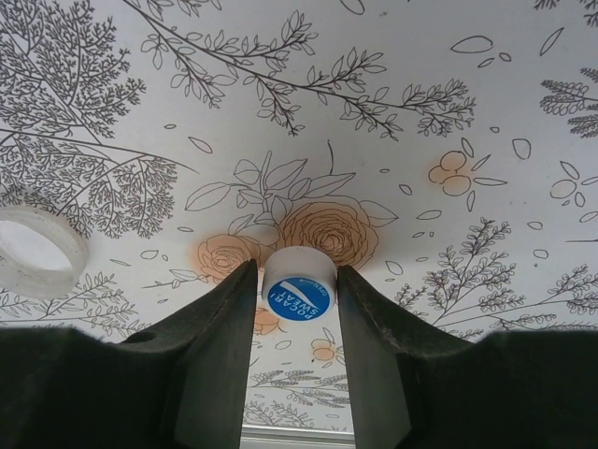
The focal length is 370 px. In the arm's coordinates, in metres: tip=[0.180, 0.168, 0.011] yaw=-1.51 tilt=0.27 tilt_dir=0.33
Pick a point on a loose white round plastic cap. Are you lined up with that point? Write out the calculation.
Loose white round plastic cap: at (33, 251)
Where the gripper would land: (296, 270)
Offset right in the image ≈ -0.109 m
Offset up in the image ≈ 0.005 m
Image right, in the arm's axes = (cos(yaw), sin(yaw)) = (cos(-1.51), sin(-1.51)) = (0.061, -0.998)
Image up, in the arm's axes = (-sin(yaw), cos(yaw)) = (0.998, 0.061)
Move = offset right × image right + offset up × image up = -0.109 × (0.061, -0.998) + 0.005 × (0.998, 0.061) = (-0.002, 0.109) m
New position = tip + move = (0.180, 0.168) + (-0.002, 0.109) = (0.178, 0.277) m
Length of the move = √((-0.002)² + 0.109²) = 0.109 m
Lined up (within 0.02 m)? 0.109 ≥ 0.02, so no
